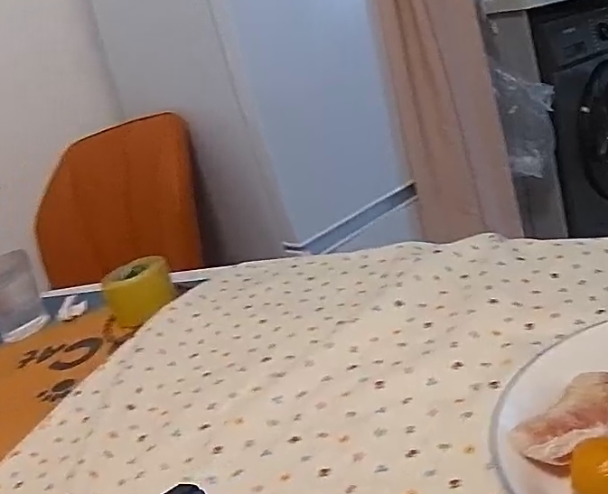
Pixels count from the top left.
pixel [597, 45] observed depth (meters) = 1.8
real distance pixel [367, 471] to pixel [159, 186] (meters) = 1.0
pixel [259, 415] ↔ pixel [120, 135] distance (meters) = 1.1
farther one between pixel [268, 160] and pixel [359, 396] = pixel [268, 160]
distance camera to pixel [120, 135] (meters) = 1.4
